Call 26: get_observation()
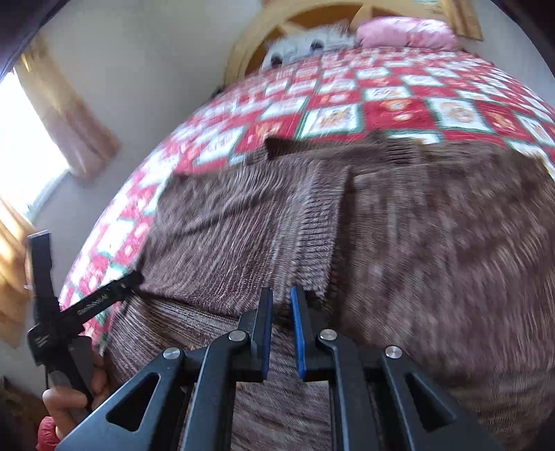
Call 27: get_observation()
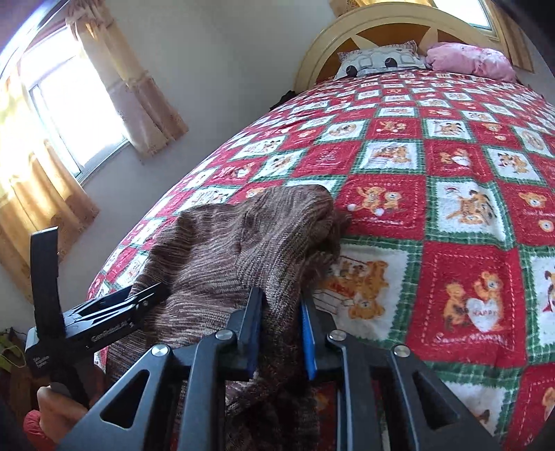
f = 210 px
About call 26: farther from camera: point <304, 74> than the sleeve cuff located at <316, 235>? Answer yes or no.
yes
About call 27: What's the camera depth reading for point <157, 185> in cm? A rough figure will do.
123 centimeters or so.
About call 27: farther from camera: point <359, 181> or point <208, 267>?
Point <359, 181> is further away.
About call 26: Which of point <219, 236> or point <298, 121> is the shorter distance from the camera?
That would be point <219, 236>.
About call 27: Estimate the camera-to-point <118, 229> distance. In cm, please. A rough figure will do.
That's 107 centimeters.
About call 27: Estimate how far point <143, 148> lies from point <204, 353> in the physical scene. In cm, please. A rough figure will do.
Roughly 141 centimeters.
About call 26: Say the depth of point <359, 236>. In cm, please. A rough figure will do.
It's 13 centimeters away.
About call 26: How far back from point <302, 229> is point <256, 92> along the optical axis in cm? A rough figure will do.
It's 43 centimeters deeper.
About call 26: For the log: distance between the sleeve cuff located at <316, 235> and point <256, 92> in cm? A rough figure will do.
It comes to 64 centimeters.
